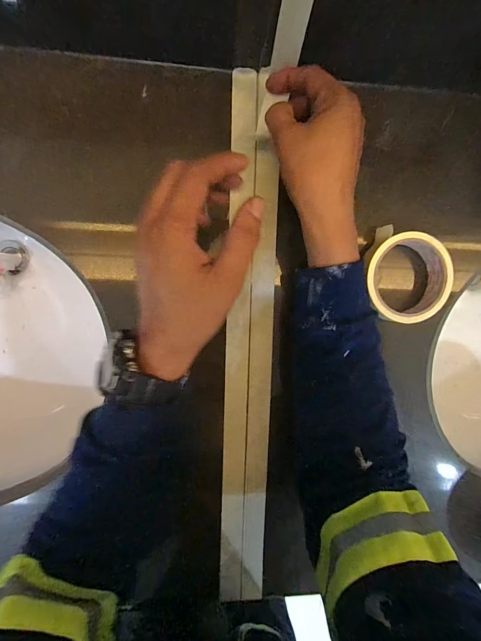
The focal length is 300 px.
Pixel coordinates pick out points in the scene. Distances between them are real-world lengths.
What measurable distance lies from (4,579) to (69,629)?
6.5 cm

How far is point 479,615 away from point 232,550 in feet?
0.768

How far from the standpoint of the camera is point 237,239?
7.95 inches

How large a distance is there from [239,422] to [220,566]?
17.0 centimetres

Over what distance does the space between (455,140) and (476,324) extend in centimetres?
34.5

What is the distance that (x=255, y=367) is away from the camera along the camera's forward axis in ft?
1.095

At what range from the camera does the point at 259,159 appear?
31.2 centimetres

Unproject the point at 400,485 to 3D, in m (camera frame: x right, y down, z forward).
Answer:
(0.137, 0.142, 0.260)

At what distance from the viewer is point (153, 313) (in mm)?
211

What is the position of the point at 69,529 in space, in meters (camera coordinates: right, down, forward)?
(-0.151, 0.185, 0.268)

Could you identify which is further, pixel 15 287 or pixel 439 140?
pixel 15 287

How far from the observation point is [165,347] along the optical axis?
218 millimetres

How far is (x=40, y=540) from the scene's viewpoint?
25.8cm

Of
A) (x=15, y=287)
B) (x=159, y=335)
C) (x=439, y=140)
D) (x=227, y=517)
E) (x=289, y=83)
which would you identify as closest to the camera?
(x=159, y=335)

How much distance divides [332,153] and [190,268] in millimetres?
149

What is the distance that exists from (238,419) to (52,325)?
35.3 centimetres

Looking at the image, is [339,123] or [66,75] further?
[66,75]

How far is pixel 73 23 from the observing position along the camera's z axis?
344 mm

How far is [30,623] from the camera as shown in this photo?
0.211 m

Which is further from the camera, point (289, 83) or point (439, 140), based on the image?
point (439, 140)

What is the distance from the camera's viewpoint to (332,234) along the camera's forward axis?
24.8 cm

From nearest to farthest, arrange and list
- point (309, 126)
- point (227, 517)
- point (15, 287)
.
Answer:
point (309, 126) → point (227, 517) → point (15, 287)

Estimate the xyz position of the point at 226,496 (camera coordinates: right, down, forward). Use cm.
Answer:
(-1.6, 20.1, 34.5)
